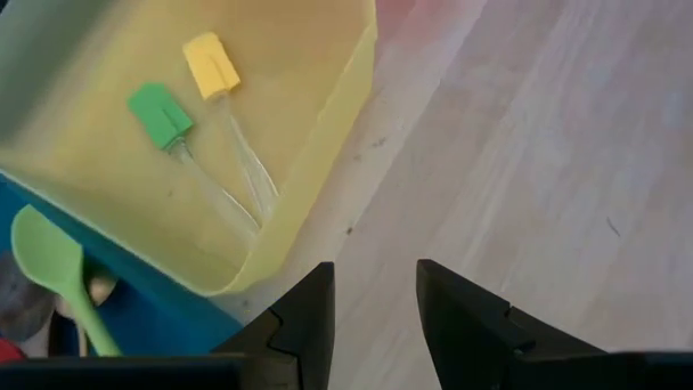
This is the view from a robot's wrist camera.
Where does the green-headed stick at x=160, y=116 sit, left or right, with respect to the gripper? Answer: left
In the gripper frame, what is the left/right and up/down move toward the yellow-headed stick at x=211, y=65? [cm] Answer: 10.9 cm to the left and 6.3 cm up
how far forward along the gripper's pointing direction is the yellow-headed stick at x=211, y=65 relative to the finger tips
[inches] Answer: about 8.2 in
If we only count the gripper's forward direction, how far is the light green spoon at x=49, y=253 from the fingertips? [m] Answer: about 0.120 m
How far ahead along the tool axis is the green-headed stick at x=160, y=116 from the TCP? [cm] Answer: about 19.3 cm
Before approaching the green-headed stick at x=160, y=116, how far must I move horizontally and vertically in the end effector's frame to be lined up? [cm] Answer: 14.8 cm to the left and 2.5 cm up
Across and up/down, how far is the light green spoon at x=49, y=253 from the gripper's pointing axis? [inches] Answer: 8.0 in to the left and 2.2 in down
